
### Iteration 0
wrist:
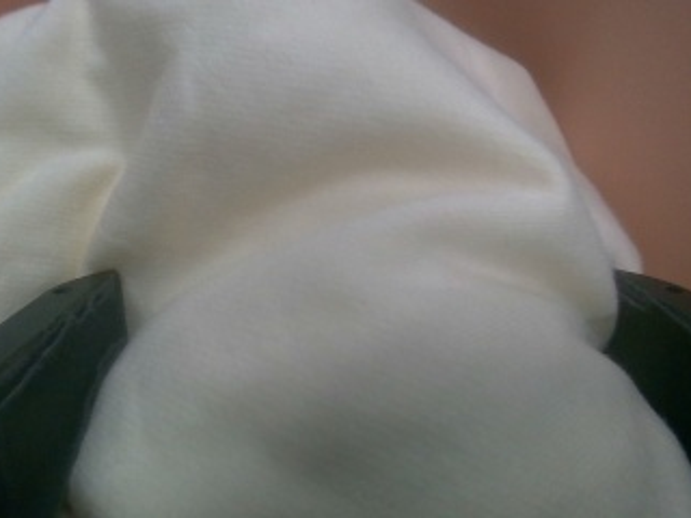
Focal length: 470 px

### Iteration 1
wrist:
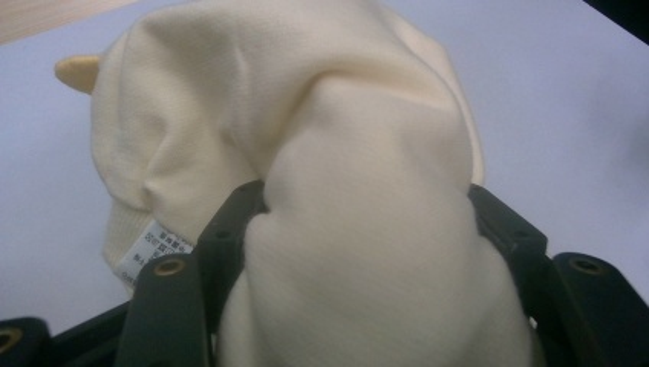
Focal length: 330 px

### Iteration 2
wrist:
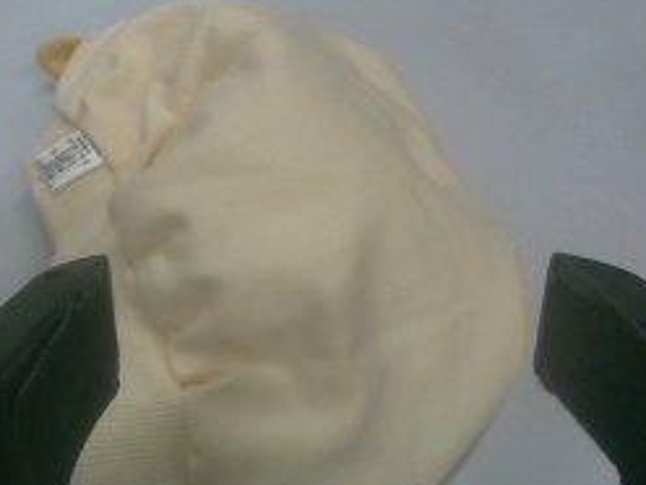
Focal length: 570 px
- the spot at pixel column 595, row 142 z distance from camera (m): 0.345
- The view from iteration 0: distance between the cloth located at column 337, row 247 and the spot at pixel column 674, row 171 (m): 0.132
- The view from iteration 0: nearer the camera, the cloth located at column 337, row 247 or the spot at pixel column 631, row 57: cloth located at column 337, row 247
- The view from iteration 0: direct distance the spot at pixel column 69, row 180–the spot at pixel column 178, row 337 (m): 0.048
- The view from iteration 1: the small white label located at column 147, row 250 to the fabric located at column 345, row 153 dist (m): 0.076
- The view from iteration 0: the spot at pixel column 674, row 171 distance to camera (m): 0.152
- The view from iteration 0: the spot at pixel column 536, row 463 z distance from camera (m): 0.066
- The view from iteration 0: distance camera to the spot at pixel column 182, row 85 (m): 0.083
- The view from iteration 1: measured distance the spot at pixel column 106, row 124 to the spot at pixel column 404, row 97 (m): 0.092
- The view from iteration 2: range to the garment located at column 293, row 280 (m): 0.132
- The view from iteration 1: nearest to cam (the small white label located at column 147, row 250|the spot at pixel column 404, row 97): spot at pixel column 404, row 97
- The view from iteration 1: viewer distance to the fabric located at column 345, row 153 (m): 0.071
